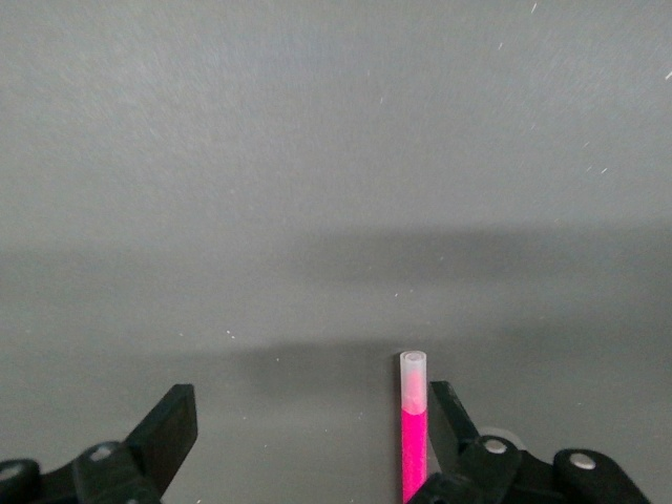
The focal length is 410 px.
Operator: sideways move needed to align with the pink marker in cm? Digits only. Count right as positive.
Robot: 5.3
Operator: Robot self-check: advance 5 centimeters in gripper direction; still short of the pink marker? Reply YES or NO.
Robot: YES.
